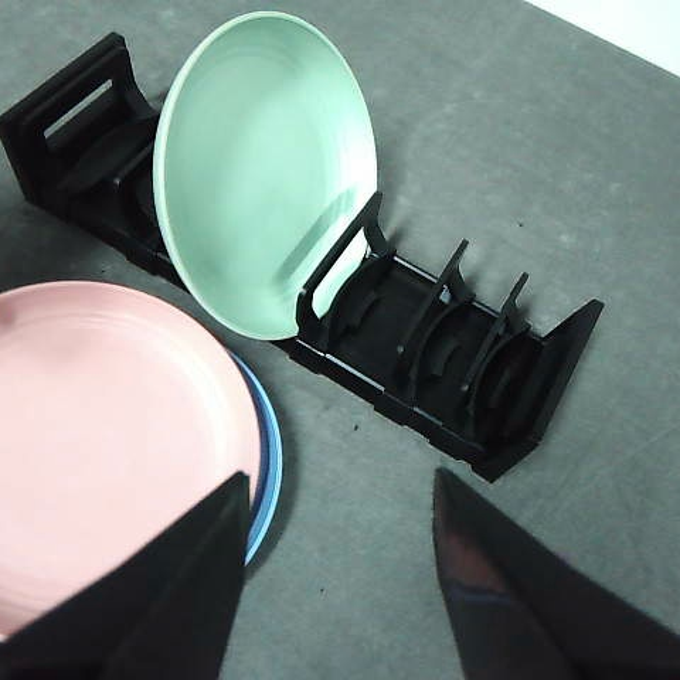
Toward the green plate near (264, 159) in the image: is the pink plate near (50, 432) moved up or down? Up.
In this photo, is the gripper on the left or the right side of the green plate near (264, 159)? Right.
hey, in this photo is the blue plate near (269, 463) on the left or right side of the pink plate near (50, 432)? Right.
